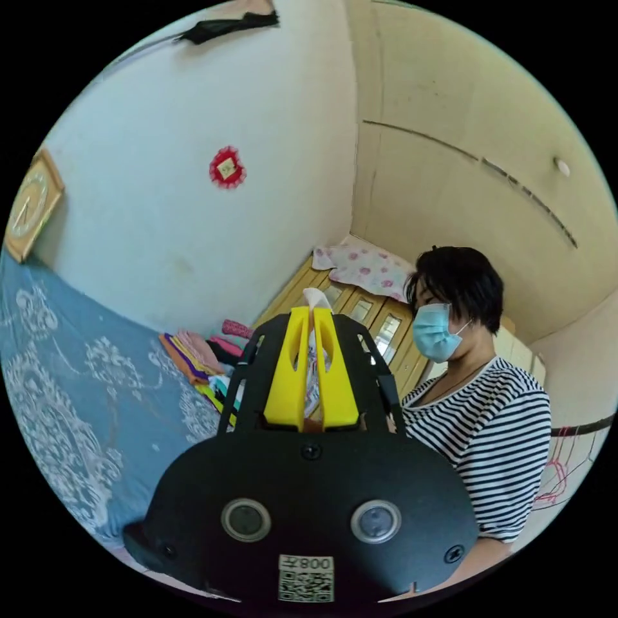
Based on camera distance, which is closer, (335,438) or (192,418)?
(335,438)

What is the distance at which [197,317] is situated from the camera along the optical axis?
1568 mm

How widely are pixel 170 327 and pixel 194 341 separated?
1.186ft

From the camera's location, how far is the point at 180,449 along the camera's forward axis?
511 mm

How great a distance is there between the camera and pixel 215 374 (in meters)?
1.22

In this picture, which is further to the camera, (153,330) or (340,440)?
(153,330)

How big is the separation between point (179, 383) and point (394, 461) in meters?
1.31

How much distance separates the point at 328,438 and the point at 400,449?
25 mm

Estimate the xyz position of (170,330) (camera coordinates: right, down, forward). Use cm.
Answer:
(-130.0, 15.8, 137.2)

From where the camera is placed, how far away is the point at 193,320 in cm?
154.5

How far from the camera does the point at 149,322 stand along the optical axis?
1145 millimetres

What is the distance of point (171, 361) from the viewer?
3.456 ft

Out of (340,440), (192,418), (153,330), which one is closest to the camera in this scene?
(340,440)

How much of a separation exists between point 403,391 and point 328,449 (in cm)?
213.3

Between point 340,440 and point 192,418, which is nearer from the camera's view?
point 340,440

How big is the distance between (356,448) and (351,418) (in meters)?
0.01

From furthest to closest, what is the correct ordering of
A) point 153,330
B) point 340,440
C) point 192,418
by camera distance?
point 153,330, point 192,418, point 340,440

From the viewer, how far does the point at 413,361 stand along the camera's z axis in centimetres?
183.6

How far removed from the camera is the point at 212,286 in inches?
59.49

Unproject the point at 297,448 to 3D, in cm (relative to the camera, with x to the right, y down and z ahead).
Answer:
(-0.4, 4.3, 4.8)

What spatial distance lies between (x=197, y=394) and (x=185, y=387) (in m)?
0.10

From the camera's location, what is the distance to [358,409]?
0.210 ft

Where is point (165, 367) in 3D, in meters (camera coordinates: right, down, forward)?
(-0.968, 0.357, 0.937)
